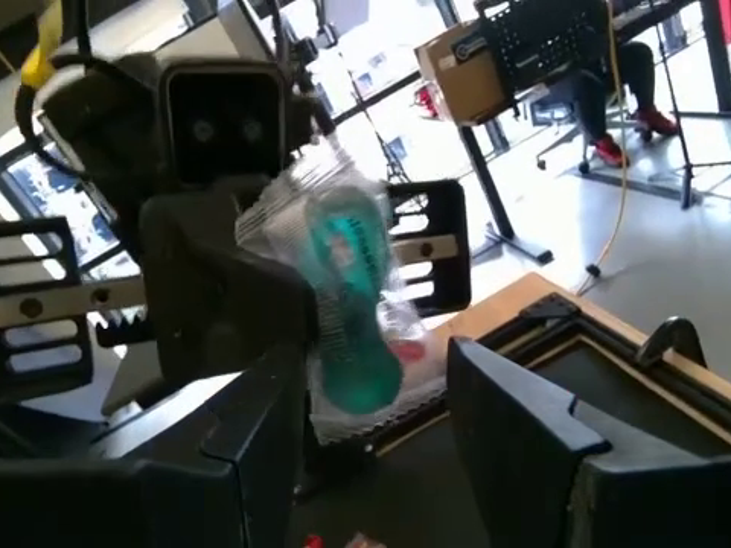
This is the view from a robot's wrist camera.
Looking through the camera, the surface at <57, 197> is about 132.7 in away.
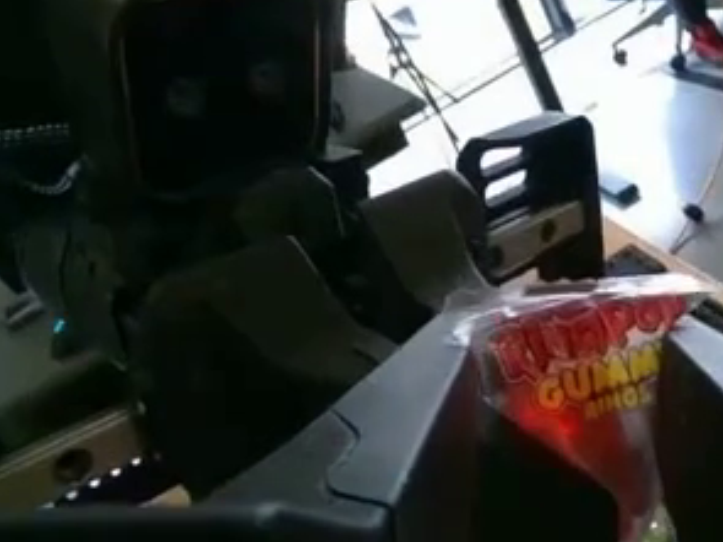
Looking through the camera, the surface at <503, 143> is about 7.6 in away.
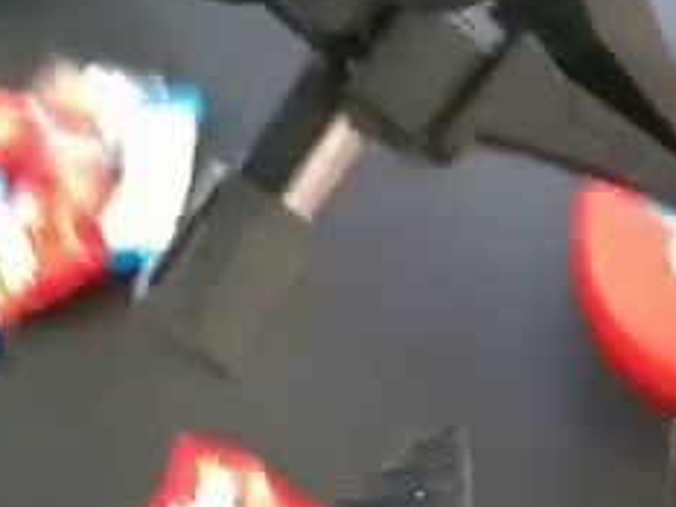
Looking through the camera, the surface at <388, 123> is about 7.0 in away.
